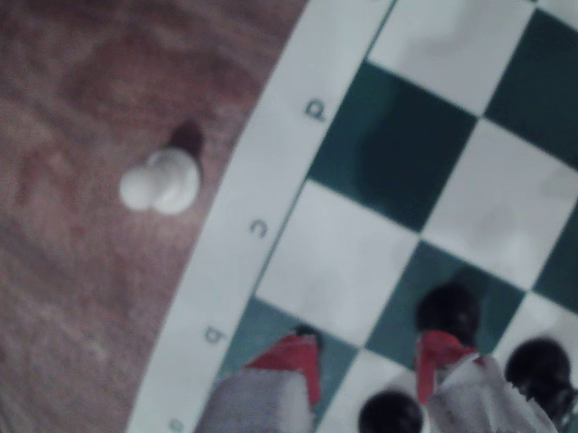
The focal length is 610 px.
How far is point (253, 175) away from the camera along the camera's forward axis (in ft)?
0.576

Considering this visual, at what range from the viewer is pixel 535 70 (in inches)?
6.17

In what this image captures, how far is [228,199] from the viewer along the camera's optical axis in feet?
0.583

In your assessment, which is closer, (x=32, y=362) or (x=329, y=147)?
(x=329, y=147)

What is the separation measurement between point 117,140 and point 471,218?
111mm

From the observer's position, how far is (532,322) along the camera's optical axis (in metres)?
0.168

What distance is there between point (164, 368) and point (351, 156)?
0.092 metres

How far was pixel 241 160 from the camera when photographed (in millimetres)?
175

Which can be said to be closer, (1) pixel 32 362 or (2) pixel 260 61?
(2) pixel 260 61

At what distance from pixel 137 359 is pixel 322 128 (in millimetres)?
98

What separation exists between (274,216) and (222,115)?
1.32 inches

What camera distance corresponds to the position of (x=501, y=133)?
162 mm

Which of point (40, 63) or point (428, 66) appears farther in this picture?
point (40, 63)

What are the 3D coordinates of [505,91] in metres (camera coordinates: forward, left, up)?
(0.159, -0.061, 0.036)

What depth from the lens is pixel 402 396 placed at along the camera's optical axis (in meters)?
0.178

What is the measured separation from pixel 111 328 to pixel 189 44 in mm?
96

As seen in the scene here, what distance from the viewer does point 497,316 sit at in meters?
0.169

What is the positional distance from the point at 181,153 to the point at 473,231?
0.087 metres

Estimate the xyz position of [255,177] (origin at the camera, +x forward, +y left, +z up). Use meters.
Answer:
(0.175, 0.010, 0.011)

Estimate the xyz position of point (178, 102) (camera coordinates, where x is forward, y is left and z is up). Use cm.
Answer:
(17.7, 3.4, 3.4)

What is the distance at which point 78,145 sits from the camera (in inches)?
7.28
